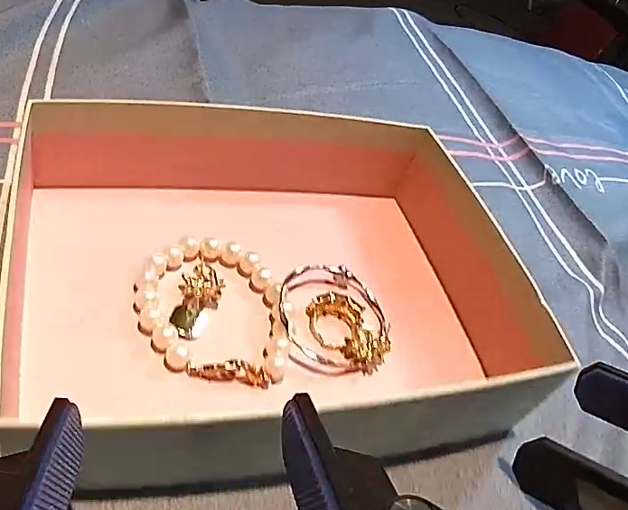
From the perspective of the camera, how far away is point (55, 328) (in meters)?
0.19

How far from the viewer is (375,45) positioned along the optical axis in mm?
429

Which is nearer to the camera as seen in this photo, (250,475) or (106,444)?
(106,444)

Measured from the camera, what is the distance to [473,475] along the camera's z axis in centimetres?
20.1

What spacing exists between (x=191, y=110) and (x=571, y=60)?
539mm

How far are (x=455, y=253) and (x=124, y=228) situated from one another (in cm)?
15.5

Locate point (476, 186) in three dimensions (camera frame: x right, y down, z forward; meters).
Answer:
(0.105, -0.043, 0.342)

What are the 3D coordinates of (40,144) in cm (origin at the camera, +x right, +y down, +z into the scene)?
(-11.7, -4.9, 21.8)

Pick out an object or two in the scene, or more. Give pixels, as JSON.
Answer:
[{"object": "pearl bracelet", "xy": [213, 309]}]

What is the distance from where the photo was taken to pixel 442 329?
254 millimetres

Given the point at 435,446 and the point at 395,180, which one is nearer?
the point at 435,446

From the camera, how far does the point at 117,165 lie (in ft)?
0.79

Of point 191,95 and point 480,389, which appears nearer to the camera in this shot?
point 480,389

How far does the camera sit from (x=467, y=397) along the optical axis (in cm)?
17.3

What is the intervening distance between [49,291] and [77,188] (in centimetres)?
6.3

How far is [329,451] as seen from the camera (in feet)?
0.32

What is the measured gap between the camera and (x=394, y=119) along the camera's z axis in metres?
0.37

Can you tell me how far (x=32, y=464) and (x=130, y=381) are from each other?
0.11 meters
